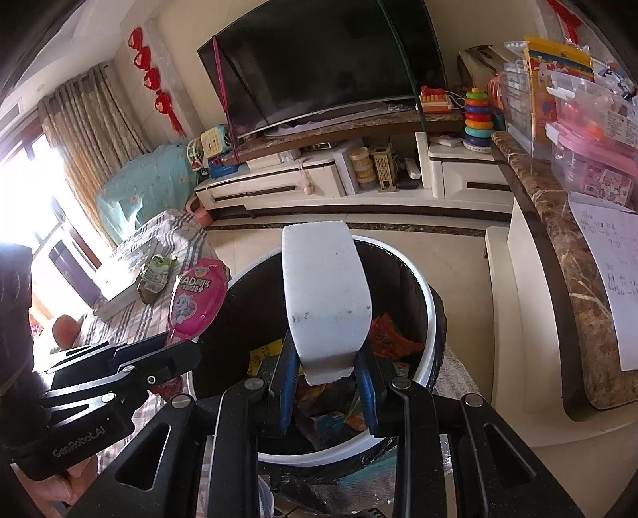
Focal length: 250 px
Prompt: Where in the image do you see a white foam block, and how far from the camera (in metres)?
Response: [323, 295], 0.09 metres

